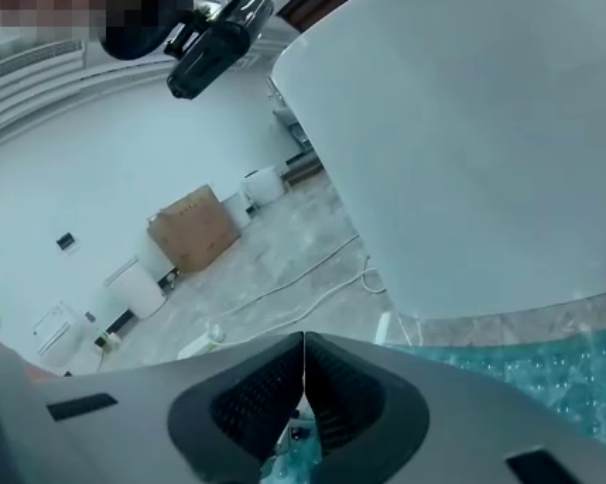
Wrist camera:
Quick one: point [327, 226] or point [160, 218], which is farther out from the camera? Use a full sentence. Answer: Out of point [160, 218] and point [327, 226], the one further from the camera is point [160, 218].
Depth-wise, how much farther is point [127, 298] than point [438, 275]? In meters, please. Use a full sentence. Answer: Behind point [438, 275], at a greater camera distance, sits point [127, 298], by 1.10 metres.
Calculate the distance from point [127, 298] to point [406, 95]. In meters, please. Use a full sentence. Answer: Point [406, 95] lies at a distance from point [127, 298] of about 2.09 metres.
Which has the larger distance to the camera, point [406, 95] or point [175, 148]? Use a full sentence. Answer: Given point [406, 95] and point [175, 148], the farther one from the lens is point [175, 148].
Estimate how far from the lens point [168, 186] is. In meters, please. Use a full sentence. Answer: The distance from the camera to point [168, 186] is 2.41 metres.
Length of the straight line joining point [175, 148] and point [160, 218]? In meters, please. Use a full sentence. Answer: The straight-line distance between point [175, 148] and point [160, 218] is 1.34 metres.
